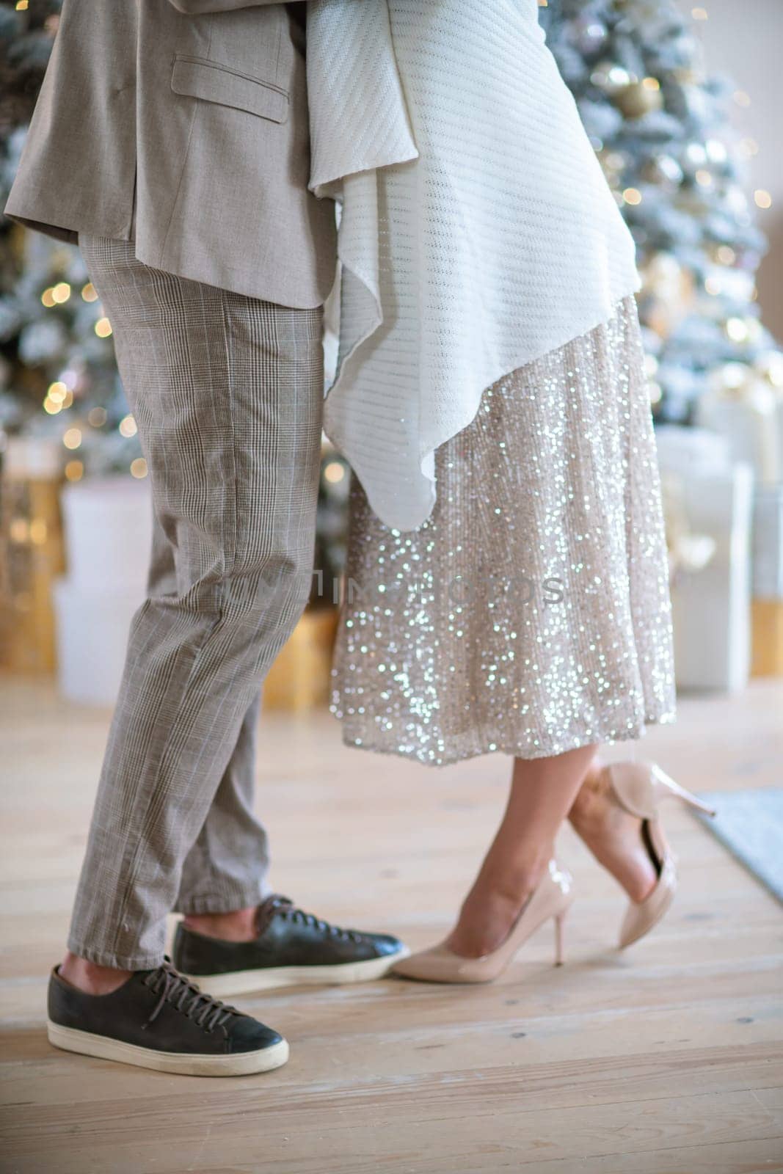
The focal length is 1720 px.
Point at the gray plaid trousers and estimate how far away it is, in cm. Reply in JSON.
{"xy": [197, 594], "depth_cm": 166.1}
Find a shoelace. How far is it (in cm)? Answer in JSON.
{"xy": [186, 998], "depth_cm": 173.5}
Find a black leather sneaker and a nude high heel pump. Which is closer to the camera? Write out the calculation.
Black leather sneaker: pixel (161, 1026), depth ≈ 172.2 cm
Nude high heel pump: pixel (643, 804), depth ≈ 193.4 cm
Comparison: 172.2 < 193.4
Closer: black leather sneaker
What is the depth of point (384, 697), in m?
1.849
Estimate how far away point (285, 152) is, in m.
1.608
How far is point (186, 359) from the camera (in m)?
1.618
